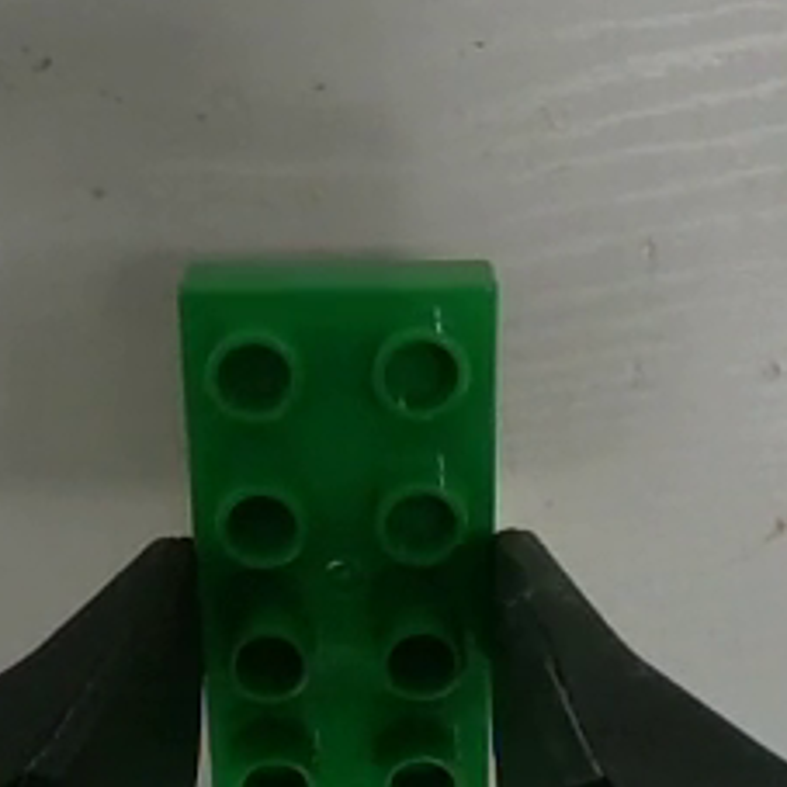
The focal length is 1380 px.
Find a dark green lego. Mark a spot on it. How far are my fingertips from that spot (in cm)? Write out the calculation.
Where the fingertips would meet: at (350, 565), depth ≈ 14.9 cm
Dark green lego: at (341, 379), depth ≈ 13.4 cm
Ahead = object depth − fingertip depth = 13.4 − 14.9 = -1.5 cm
Right of the fingertips ≈ 0.0 cm
Down from the fingertips ≈ -2.0 cm
Distance = √(ahead² + right² + down²) = √((-1.5)² + 0.0² + (-2.0)²) = 2.5 cm
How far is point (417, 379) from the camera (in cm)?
13.4
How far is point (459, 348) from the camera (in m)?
0.132
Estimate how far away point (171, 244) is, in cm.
15.9
